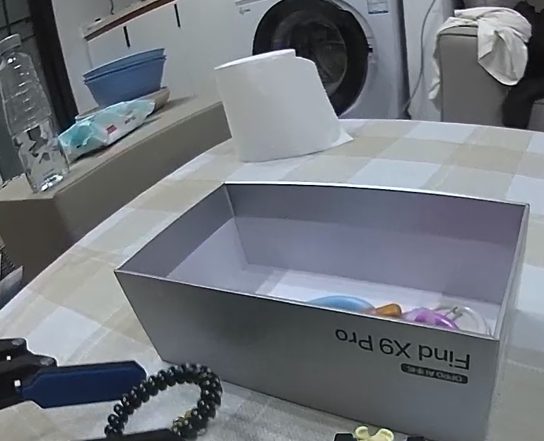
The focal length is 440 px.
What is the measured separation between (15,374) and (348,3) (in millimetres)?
1408

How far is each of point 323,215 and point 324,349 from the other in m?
0.107

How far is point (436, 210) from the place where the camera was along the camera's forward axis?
20.7 cm

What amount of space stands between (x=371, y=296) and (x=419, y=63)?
1266mm

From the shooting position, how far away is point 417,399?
141 mm

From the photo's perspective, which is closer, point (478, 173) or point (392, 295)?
point (392, 295)

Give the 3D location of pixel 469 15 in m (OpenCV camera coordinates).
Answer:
(0.485, -0.604, 1.029)

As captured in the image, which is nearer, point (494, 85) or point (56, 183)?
point (56, 183)

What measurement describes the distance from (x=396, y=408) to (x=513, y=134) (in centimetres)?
42.6

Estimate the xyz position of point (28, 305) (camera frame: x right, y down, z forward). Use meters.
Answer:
(-0.232, 0.060, 0.360)

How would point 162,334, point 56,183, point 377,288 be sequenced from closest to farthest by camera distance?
point 162,334, point 377,288, point 56,183

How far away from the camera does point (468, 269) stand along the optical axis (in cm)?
21.0

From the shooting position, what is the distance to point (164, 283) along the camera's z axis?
0.633ft

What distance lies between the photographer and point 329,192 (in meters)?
0.239

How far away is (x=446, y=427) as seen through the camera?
0.462ft

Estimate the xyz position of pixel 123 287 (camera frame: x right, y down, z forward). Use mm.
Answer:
(-78, 30, 218)

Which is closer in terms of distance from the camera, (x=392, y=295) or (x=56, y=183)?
(x=392, y=295)

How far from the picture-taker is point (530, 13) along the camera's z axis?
3.677ft

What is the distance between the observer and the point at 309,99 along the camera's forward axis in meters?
0.498

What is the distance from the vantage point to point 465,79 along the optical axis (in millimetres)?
1026

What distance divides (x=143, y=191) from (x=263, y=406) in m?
0.445

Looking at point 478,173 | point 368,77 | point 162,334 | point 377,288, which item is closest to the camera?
point 162,334

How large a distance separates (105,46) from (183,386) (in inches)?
93.60
